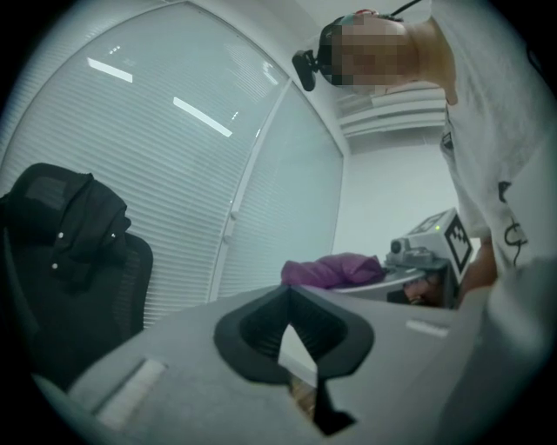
Am I right that the cloth near 334,268 is closer to the camera than pixel 296,228, or not? (Y/N) Y
closer one? pixel 317,136 / pixel 290,334 pixel 290,334
Please report the distance between the lens and pixel 379,170. Use centimetres. Number only. 133.7
quick check: pixel 345,153 or pixel 222,212 closer to cam? pixel 222,212
Could you estimate how far pixel 341,205 is from the camera in centimetres? Number only. 137.7
What is the true 3D distance from pixel 317,136 to the cloth near 334,268 in centimetres? Number only. 126.0
